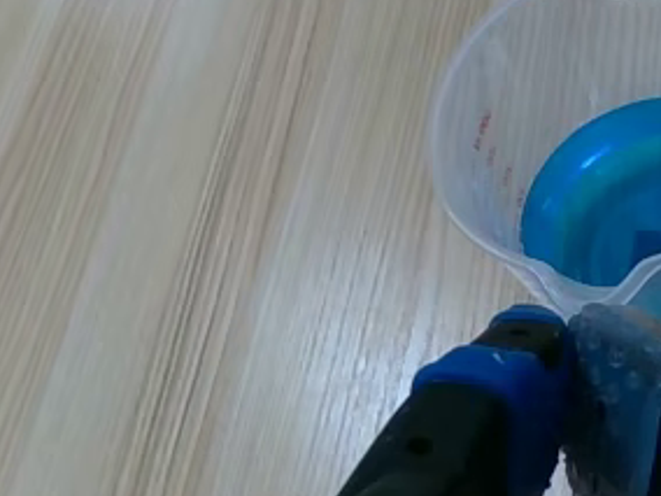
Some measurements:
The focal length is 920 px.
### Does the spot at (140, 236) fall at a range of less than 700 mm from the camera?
Yes.

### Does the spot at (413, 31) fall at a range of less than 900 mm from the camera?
Yes.

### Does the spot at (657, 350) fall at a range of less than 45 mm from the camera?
No.

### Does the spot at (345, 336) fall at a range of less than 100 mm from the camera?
No.

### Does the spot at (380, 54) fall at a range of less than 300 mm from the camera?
No.

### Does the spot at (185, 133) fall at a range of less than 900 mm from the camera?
Yes.

